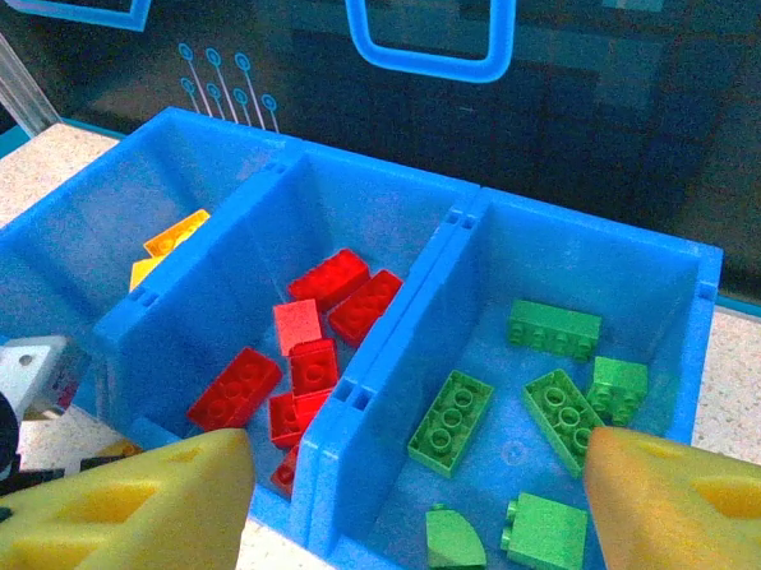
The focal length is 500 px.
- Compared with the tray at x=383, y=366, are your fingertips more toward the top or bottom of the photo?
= bottom
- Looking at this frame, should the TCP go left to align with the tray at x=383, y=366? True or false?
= true
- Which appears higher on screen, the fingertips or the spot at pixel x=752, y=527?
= the fingertips
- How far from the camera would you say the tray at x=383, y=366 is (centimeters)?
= 25.7
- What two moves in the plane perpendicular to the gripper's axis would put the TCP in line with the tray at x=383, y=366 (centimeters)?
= left by 1.6; down by 8.7
